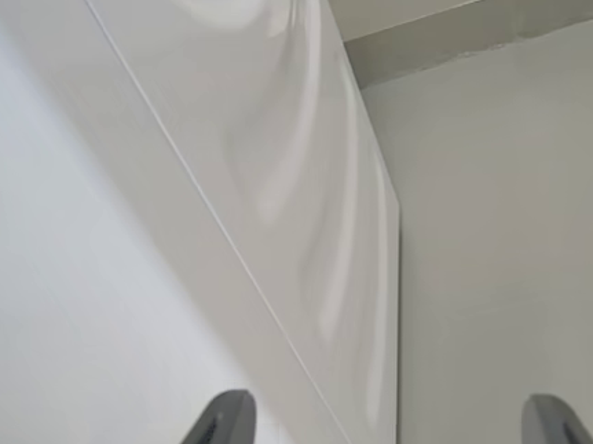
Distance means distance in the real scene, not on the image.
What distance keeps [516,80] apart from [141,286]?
0.699 metres

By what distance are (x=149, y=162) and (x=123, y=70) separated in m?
0.034

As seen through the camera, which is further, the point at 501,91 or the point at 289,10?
the point at 501,91

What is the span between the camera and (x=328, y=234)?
1.468ft

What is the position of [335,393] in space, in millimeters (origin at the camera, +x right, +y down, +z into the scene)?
(23, 101, 391)

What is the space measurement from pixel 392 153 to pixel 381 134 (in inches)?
2.10

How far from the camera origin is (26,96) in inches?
8.64

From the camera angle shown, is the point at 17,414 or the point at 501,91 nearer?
the point at 17,414

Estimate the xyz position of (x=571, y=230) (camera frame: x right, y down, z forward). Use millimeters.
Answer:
(254, 7, 608)

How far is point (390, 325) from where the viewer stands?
56.2 cm

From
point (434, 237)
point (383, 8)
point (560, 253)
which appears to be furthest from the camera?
point (383, 8)

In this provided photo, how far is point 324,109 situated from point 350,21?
0.492 metres

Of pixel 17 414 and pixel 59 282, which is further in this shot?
pixel 17 414

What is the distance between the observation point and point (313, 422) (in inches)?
13.69

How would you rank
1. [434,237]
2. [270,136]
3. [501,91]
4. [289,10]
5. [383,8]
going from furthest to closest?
1. [383,8]
2. [501,91]
3. [434,237]
4. [289,10]
5. [270,136]

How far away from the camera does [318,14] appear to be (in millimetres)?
561

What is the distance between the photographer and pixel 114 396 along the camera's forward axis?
12.17 inches

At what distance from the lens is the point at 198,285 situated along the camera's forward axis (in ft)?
0.903

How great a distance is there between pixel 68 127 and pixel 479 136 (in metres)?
0.622

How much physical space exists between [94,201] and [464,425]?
0.357 meters

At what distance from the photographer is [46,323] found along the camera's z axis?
0.929 ft

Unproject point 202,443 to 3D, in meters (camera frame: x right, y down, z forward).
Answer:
(-0.013, 0.030, 0.092)

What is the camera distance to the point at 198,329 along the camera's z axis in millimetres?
276
